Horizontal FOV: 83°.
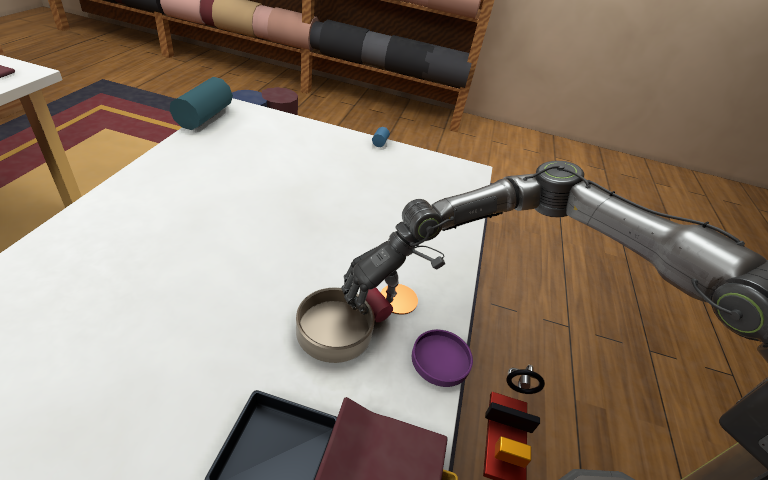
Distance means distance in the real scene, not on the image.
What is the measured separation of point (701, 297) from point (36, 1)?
5.781 meters

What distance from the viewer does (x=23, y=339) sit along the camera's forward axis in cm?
90.8

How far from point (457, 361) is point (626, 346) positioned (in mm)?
1505

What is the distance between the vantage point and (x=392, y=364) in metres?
0.992

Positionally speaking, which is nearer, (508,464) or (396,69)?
(508,464)

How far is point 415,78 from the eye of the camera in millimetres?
3390

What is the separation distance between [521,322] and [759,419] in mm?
1449

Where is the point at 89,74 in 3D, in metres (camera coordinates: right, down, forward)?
(-2.290, -1.287, 3.398)

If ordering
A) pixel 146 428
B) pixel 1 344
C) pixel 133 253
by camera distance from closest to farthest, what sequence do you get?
1. pixel 146 428
2. pixel 1 344
3. pixel 133 253

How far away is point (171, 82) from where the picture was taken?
11.479 feet

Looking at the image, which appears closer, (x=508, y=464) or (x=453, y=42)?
(x=508, y=464)

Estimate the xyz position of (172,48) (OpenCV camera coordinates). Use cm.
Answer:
(-186.0, -168.4, 384.3)

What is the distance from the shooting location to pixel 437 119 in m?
3.703

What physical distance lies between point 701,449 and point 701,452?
14 millimetres

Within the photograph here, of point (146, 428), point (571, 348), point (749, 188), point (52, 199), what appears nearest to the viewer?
point (146, 428)

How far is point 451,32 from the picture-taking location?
3.391 meters

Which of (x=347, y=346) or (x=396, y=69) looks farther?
(x=396, y=69)

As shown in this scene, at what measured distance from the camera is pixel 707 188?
11.406 ft

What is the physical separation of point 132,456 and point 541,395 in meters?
1.564

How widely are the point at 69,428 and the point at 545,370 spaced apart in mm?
1741

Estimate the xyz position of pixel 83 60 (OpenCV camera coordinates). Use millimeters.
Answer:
(-2451, -1464, 3564)

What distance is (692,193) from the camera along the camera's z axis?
3377 millimetres

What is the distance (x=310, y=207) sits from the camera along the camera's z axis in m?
1.374
